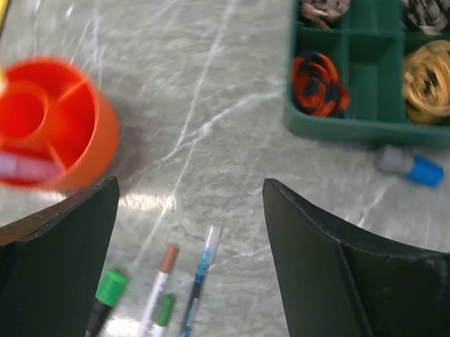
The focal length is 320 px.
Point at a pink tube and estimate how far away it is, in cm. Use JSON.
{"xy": [4, 164], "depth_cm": 32.8}
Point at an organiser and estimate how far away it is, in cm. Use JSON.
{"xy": [367, 46], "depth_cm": 37.4}
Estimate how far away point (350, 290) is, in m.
0.062
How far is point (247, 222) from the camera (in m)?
0.374
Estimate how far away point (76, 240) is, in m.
0.101
